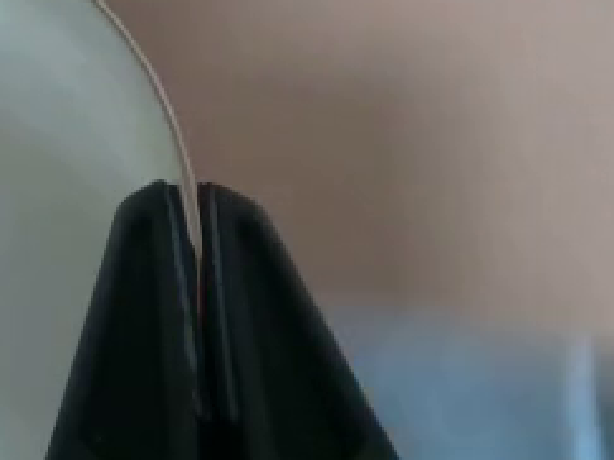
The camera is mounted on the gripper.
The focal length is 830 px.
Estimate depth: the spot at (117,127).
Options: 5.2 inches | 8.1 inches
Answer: 5.2 inches
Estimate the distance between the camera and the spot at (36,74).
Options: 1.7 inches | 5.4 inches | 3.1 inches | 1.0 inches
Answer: 5.4 inches
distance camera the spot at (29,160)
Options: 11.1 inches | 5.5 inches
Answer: 5.5 inches
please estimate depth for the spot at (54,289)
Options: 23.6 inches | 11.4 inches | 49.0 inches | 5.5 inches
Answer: 5.5 inches
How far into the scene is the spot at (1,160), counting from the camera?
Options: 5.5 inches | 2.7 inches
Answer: 5.5 inches
